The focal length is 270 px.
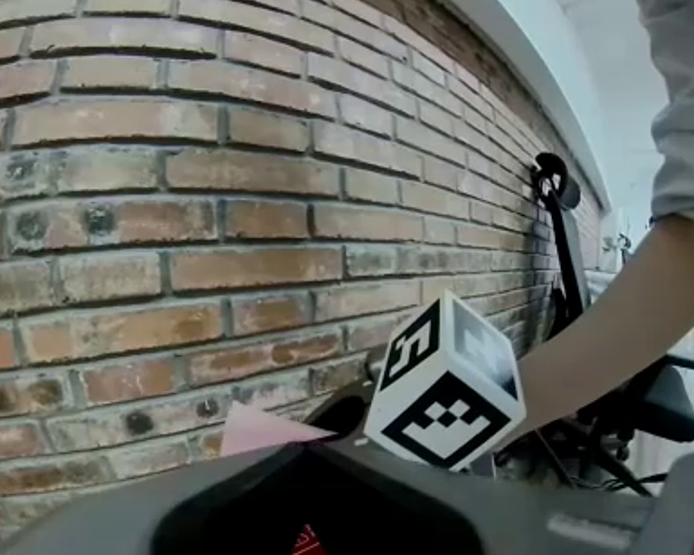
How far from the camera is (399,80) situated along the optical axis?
47.0cm

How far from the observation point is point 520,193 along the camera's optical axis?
2.723ft

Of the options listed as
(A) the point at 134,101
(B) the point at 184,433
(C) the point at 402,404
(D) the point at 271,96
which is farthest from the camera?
(D) the point at 271,96

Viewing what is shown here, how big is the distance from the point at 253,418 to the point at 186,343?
13.8 cm

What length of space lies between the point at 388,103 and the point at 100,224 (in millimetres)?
475

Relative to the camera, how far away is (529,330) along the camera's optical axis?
990mm

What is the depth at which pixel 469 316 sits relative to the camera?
0.168 metres

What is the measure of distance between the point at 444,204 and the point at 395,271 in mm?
198

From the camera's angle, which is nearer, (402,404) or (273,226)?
(402,404)

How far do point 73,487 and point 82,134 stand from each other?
17.00 inches

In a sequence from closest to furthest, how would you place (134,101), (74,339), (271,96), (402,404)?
1. (402,404)
2. (74,339)
3. (134,101)
4. (271,96)

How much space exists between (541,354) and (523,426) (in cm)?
5.2

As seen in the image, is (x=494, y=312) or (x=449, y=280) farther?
(x=494, y=312)

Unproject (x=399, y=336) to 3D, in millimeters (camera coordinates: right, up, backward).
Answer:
(38, -41, -194)

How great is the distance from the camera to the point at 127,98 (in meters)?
0.217

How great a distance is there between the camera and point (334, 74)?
1.253 feet

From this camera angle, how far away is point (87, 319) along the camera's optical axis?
0.204 m

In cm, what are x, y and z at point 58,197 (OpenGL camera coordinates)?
(-28.5, 9.6, -18.2)

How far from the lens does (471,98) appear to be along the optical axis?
63.3 centimetres

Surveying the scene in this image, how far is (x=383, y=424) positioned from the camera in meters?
0.136

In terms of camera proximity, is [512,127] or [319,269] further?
[512,127]

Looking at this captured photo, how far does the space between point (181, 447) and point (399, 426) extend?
12.19 inches

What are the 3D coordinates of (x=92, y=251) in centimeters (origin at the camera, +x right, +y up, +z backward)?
(-25.8, 3.6, -20.8)
